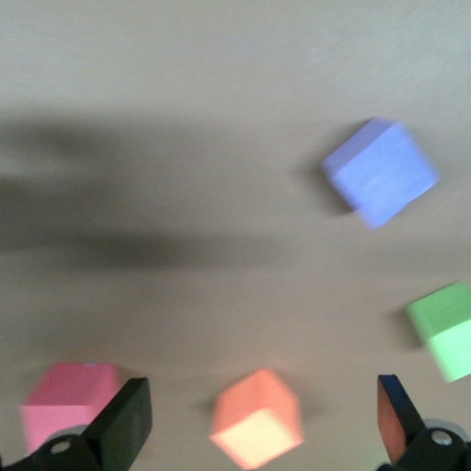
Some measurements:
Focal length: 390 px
To grasp the orange cube at (257, 418), the gripper must open about 10 centimetres.
In camera coordinates, the pink-red block at (70, 403) has a depth of 34 centimetres.
Measured from the camera, the green cube at (461, 330) is 34 centimetres away.
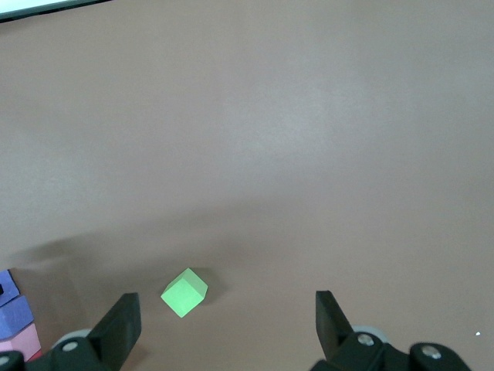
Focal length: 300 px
To grasp the green cube at (184, 292), the gripper must open about 8 centimetres.
In camera coordinates, the purple block at (15, 315) has a depth of 60 centimetres.
Measured from the camera, the pink block at (25, 342) is 61 centimetres away.
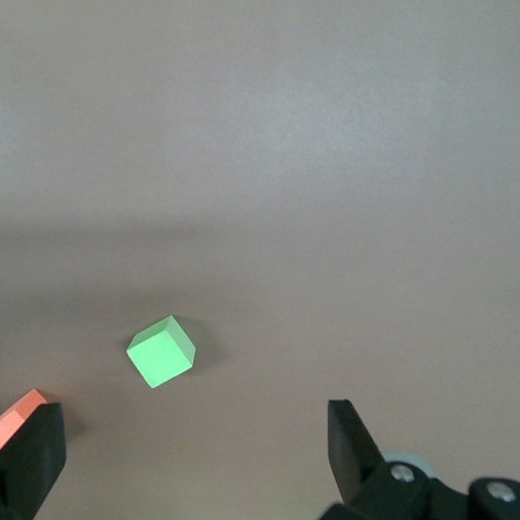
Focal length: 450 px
In camera coordinates, the green cube at (161, 351) has a depth of 55 centimetres.
